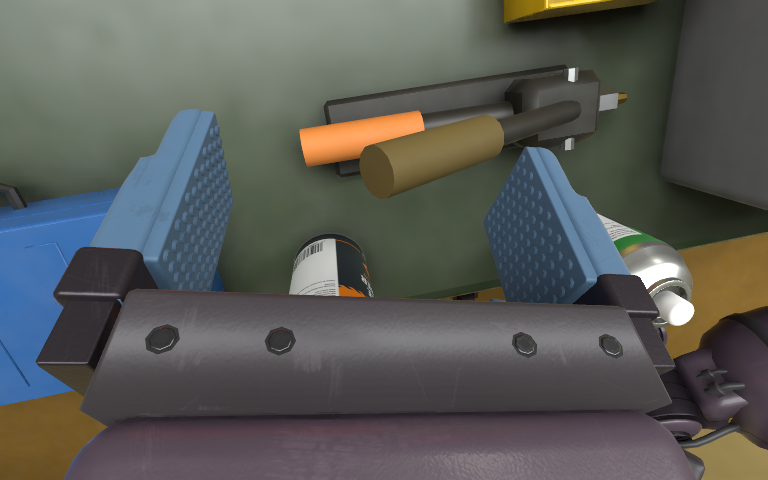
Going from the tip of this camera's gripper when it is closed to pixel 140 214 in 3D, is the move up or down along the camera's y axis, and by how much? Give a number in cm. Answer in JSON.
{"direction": "down", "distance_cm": 1.7}

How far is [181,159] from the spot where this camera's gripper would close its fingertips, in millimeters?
59

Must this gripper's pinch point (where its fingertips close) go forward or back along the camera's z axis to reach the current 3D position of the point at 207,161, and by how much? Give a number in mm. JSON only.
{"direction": "back", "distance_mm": 28}

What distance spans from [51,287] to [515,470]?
28.6cm

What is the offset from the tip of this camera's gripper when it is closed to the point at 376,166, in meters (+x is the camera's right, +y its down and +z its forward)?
(0.001, -0.012, 0.044)

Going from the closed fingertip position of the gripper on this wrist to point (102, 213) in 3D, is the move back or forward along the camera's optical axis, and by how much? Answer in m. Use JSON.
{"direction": "forward", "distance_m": 0.093}

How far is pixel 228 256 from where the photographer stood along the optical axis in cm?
33.1

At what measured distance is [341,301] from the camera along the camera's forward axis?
6.8 cm

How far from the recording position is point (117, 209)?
80 millimetres

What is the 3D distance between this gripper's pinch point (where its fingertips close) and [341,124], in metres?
0.16

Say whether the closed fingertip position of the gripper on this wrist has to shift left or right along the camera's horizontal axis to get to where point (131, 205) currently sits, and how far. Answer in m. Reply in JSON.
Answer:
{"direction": "left", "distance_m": 0.050}

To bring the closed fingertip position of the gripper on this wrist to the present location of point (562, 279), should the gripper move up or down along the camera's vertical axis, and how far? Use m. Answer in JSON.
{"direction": "down", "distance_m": 0.033}

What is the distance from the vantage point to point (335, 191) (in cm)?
32.3

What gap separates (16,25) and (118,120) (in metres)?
0.08

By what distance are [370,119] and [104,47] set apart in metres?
0.19

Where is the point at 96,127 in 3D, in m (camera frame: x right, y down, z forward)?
(-0.213, -0.083, 0.279)

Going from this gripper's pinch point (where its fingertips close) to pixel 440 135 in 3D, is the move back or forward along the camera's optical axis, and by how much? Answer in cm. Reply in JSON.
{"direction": "forward", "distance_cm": 5.6}

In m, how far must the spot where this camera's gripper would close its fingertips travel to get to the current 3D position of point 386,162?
0.04

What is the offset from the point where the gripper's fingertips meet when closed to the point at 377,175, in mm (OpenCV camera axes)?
(1, -8, 46)

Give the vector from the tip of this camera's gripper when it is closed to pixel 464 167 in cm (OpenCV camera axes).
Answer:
(4.7, -1.7, 7.2)
